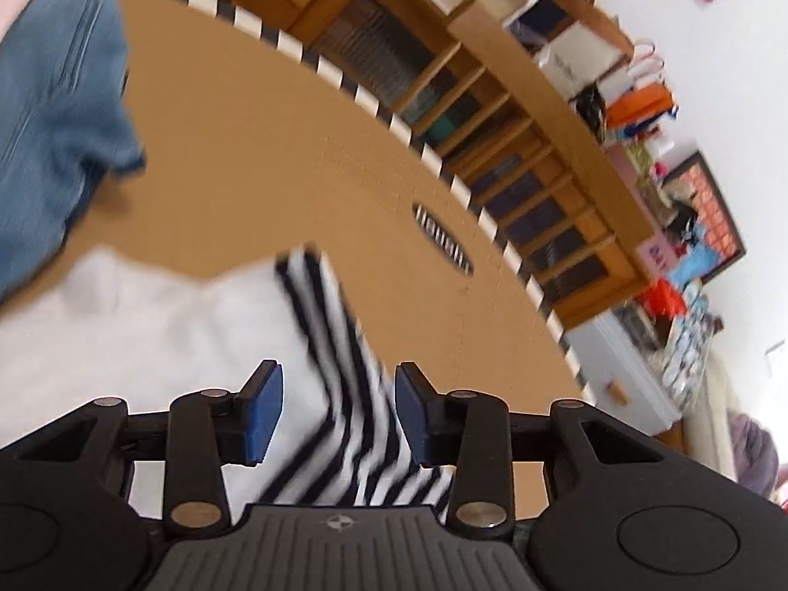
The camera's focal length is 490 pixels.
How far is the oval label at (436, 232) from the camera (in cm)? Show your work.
Real size ≈ 7.7 cm
Edge pixels: (413, 206), (472, 272)
Apparent size = √((472 − 413)² + (272 − 206)²) = 89 px
Distance = focal length × real size / apparent size = 490 × 7.7 / 89 = 42.4 cm
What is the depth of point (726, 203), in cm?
101.1
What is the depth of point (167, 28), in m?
0.300
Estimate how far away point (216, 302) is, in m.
0.205
